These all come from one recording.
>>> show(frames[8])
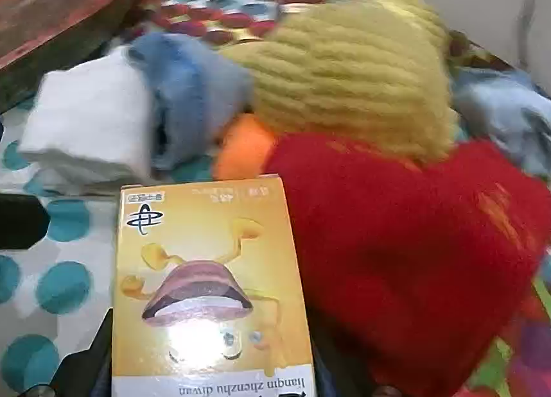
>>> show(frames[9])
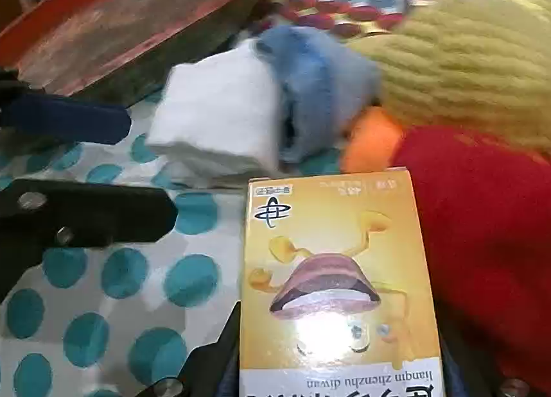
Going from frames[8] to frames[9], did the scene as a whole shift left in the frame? No
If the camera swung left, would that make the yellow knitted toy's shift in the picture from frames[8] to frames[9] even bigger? Yes
